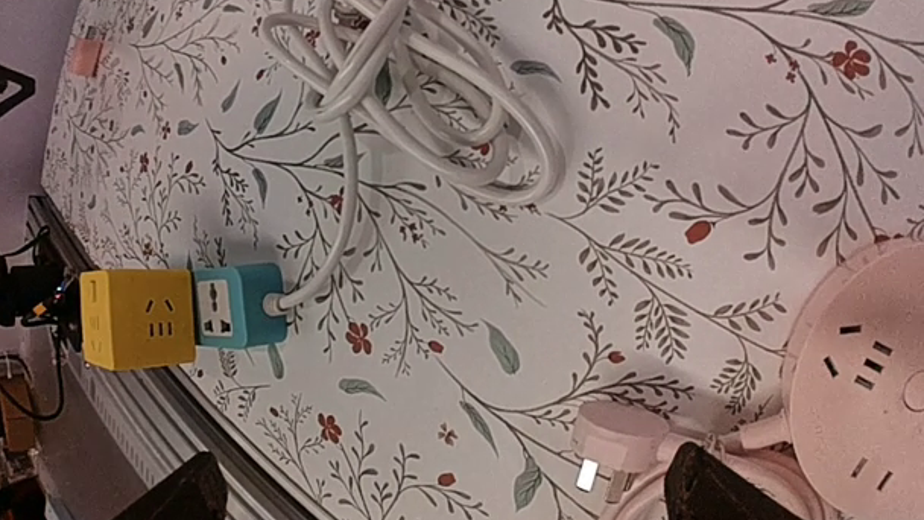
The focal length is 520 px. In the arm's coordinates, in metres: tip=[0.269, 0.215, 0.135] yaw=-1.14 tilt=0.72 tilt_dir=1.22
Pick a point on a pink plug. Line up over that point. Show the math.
Pink plug: at (620, 444)
Where the gripper would land: (607, 355)
Gap right in the image ~ 0.014 m
Gap up in the image ~ -0.024 m
Image right, in the arm's axes = (cos(yaw), sin(yaw)) = (cos(-1.14), sin(-1.14)) = (0.418, -0.909)
Image up, in the arm's axes = (-sin(yaw), cos(yaw)) = (0.909, 0.418)
Move = gap right * image right + gap up * image up = 0.014 * (0.418, -0.909) + (-0.024) * (0.909, 0.418) = (-0.016, -0.023) m
Goal = tip + move = (0.269, 0.215) + (-0.016, -0.023) = (0.253, 0.192) m
Length of the move = sqrt((-0.016)**2 + (-0.023)**2) = 0.028 m
Already lined up (within 0.02 m)? 0.028 >= 0.02, so no
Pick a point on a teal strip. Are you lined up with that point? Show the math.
Teal strip: at (239, 306)
Where the gripper would land: (607, 355)
Gap right in the image ~ -0.195 m
Gap up in the image ~ 0.015 m
Image right, in the arm's axes = (cos(yaw), sin(yaw)) = (cos(-1.14), sin(-1.14)) = (0.418, -0.909)
Image up, in the arm's axes = (-sin(yaw), cos(yaw)) = (0.909, 0.418)
Move = gap right * image right + gap up * image up = -0.195 * (0.418, -0.909) + 0.015 * (0.909, 0.418) = (-0.068, 0.184) m
Goal = tip + move = (0.269, 0.215) + (-0.068, 0.184) = (0.201, 0.399) m
Length of the move = sqrt((-0.068)**2 + 0.184**2) = 0.196 m
Lined up (within 0.02 m)? 0.196 >= 0.02, so no
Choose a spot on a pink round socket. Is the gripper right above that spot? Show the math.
Pink round socket: at (862, 373)
Where the gripper would land: (607, 355)
Gap right in the image ~ 0.099 m
Gap up in the image ~ 0.000 m
Image right, in the arm's axes = (cos(yaw), sin(yaw)) = (cos(-1.14), sin(-1.14)) = (0.418, -0.909)
Image up, in the arm's axes = (-sin(yaw), cos(yaw)) = (0.909, 0.418)
Move = gap right * image right + gap up * image up = 0.099 * (0.418, -0.909) + 0.000 * (0.909, 0.418) = (0.041, -0.090) m
Goal = tip + move = (0.269, 0.215) + (0.041, -0.090) = (0.310, 0.125) m
Length of the move = sqrt(0.041**2 + (-0.090)**2) = 0.099 m
Lined up (within 0.02 m)? 0.099 >= 0.02, so no
